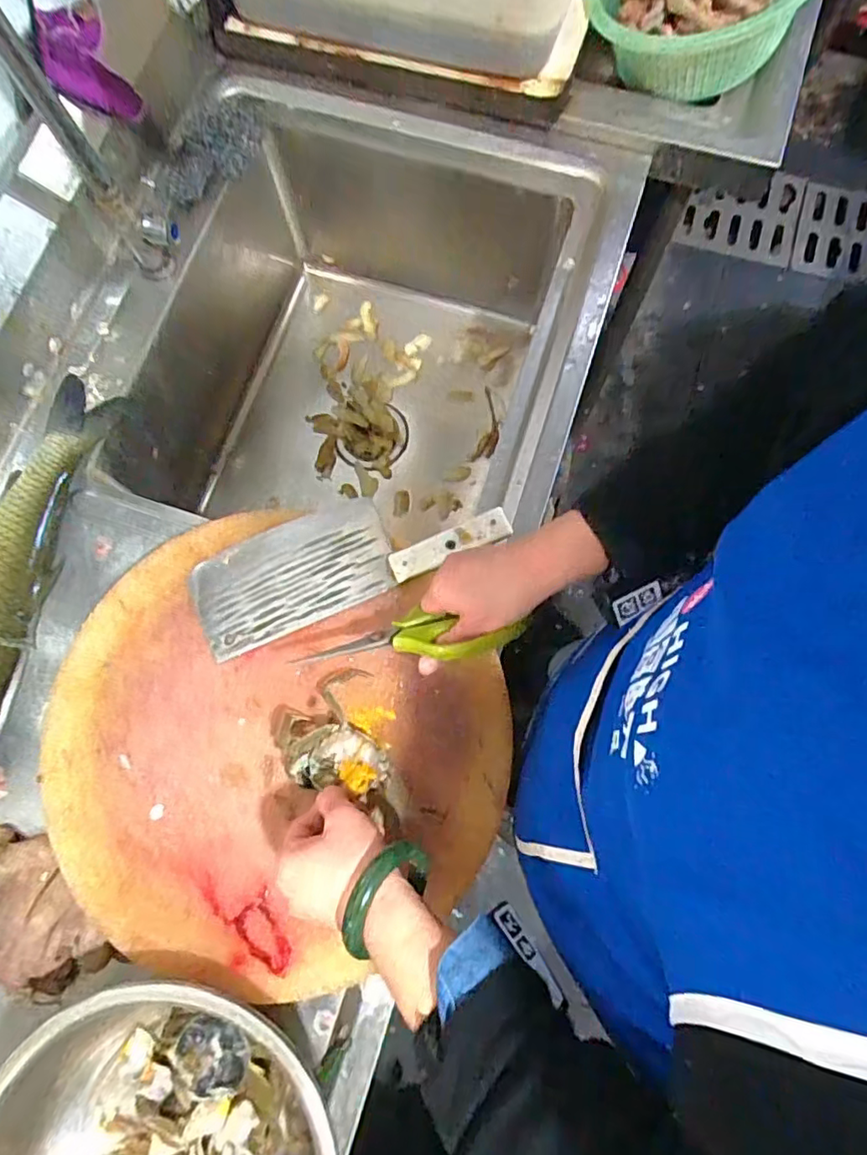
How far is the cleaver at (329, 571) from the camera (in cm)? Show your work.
Edges: (203, 634), (500, 508)
True size across the line of sight: about 30.2 cm
Apparent size = sqrt((500 - 203)^2 + (634 - 508)^2) = 323 px
Focal length: about 580 px
Distance from the camera = focal length * true size / apparent size = 580 * 30.2 / 323 = 54.2 cm
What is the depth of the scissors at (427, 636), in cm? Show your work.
Edges: (300, 661), (527, 618)
True size across the line of sight: about 18.9 cm
Apparent size = sqrt((527 - 300)^2 + (661 - 618)^2) = 231 px
Distance from the camera = focal length * true size / apparent size = 580 * 18.9 / 231 = 47.5 cm
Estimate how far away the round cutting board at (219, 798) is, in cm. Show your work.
Edges: (276, 509), (276, 1005)
True size across the line of sight: about 43.1 cm
Apparent size = 1005 - 509 = 496 px
Distance from the camera = focal length * true size / apparent size = 580 * 43.1 / 496 = 50.4 cm
